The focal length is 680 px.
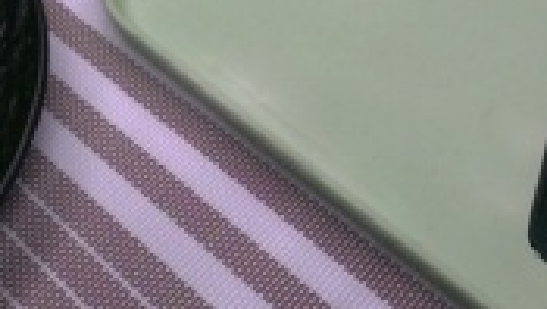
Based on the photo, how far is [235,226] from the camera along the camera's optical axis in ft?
0.659

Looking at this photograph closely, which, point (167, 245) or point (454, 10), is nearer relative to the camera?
point (167, 245)

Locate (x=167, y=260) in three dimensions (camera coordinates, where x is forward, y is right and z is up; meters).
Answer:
(0.194, -0.031, -0.031)

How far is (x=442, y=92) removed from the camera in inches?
8.77

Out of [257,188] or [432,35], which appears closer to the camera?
[257,188]

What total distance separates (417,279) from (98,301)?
3.53 inches

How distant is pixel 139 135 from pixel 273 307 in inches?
2.73

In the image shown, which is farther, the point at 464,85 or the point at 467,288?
the point at 464,85

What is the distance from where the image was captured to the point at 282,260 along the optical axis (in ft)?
0.645

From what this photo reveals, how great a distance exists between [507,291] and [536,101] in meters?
0.066

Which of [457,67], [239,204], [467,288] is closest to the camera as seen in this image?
[467,288]

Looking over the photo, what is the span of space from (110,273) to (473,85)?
12.8cm

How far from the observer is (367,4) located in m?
0.240

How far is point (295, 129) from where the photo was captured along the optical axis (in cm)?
21.2

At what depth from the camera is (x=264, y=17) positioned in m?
0.234

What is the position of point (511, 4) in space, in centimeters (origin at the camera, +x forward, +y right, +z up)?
(24.4, 8.2, 5.2)

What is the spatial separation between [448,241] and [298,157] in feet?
0.158

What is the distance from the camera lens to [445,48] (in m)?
0.232

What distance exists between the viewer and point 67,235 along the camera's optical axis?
19.4 centimetres

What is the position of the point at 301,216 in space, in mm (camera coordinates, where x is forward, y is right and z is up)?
(203, 8, -19)

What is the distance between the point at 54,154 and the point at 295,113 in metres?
0.077

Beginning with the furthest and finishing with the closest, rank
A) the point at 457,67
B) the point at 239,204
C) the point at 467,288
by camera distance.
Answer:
the point at 457,67, the point at 239,204, the point at 467,288

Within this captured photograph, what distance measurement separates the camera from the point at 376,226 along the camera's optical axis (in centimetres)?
19.2
